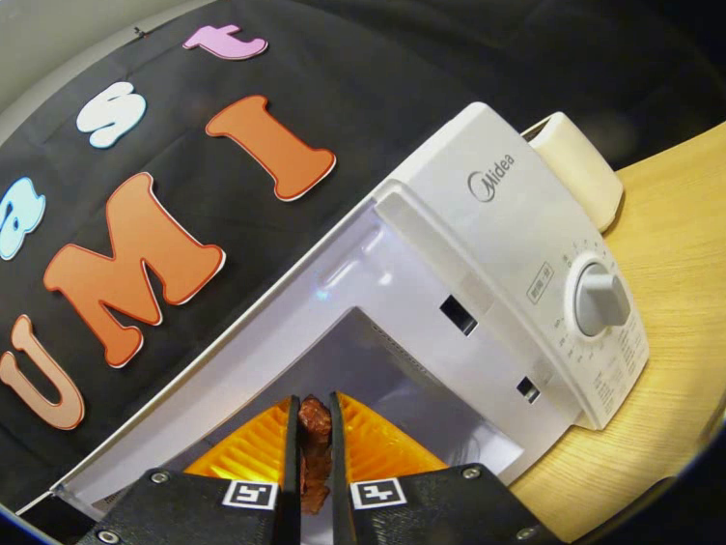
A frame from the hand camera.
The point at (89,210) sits 42cm from the camera.
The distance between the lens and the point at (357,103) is 59cm.
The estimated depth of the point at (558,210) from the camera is 12cm.
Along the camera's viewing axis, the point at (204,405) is 11cm out.
